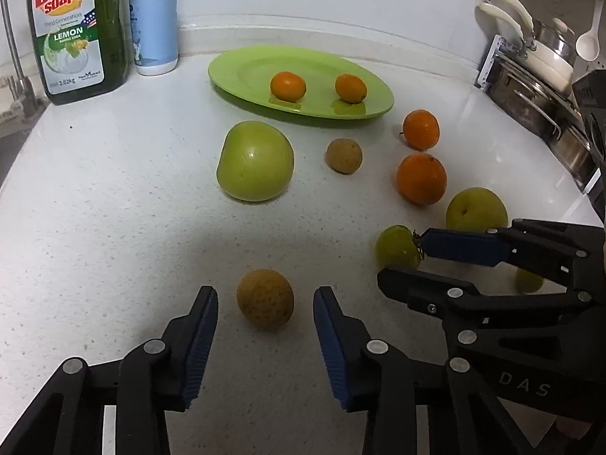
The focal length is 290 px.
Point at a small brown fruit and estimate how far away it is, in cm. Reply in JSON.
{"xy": [265, 300], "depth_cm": 11.9}
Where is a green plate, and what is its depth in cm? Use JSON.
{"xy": [250, 66], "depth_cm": 32.6}
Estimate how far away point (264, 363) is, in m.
0.12
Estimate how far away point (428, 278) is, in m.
0.11
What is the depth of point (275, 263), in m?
0.16
